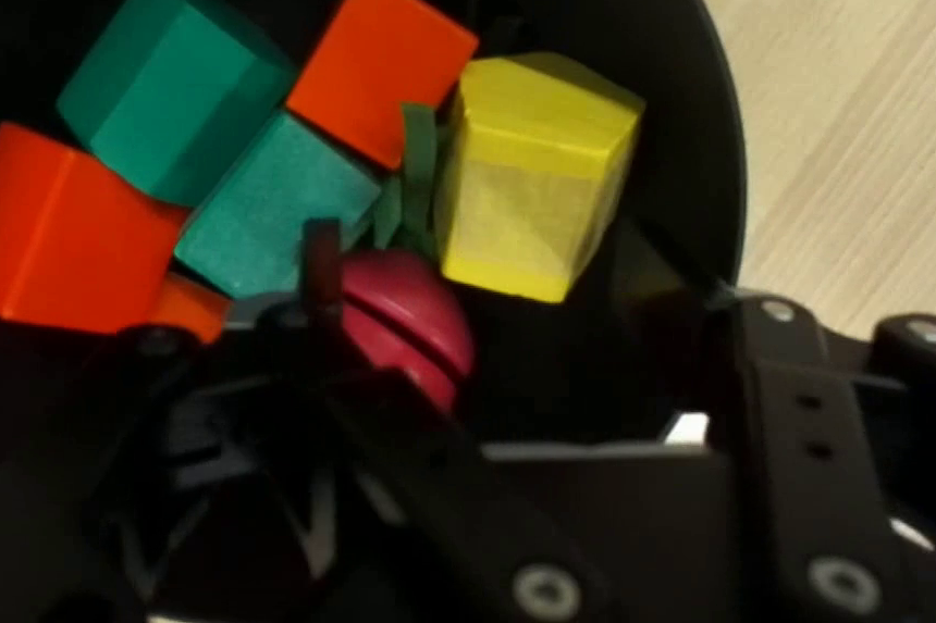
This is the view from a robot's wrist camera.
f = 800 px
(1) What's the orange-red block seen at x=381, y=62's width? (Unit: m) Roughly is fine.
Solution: 0.03
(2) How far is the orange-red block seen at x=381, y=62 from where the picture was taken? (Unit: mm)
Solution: 159
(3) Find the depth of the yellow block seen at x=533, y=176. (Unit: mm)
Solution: 150
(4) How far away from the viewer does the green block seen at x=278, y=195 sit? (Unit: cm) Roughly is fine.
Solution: 16
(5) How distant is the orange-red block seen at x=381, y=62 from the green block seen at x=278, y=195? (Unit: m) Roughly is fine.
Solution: 0.03
